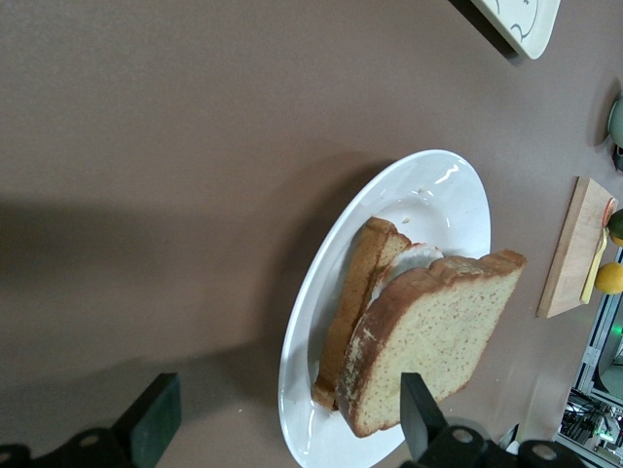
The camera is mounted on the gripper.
Question: Across and up/down, how far is the plate at [429, 192] from where the TCP is pointing? I need it in cm. Spell it out.
Answer: Right nine centimetres and up eight centimetres

Question: Report the distance the plate at [429, 192] lies ahead of the fingertips along the gripper's heading. I need it in cm. Spell it out.
Answer: Ten centimetres

